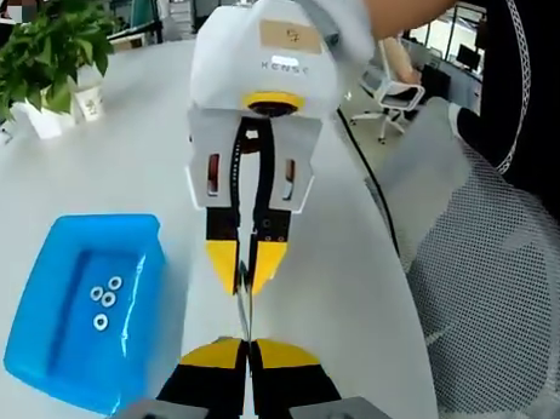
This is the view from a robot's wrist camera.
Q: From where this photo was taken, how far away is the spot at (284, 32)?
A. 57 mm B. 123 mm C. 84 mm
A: C.
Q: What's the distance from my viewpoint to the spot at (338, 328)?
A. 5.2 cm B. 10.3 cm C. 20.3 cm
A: C.
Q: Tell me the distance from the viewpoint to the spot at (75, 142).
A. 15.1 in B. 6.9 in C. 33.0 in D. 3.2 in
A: A.
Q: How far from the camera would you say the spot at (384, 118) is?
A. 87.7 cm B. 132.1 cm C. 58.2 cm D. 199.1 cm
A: D.
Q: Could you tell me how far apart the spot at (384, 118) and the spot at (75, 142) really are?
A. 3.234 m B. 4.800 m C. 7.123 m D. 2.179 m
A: D.
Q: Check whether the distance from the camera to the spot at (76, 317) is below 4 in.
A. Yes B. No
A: B.
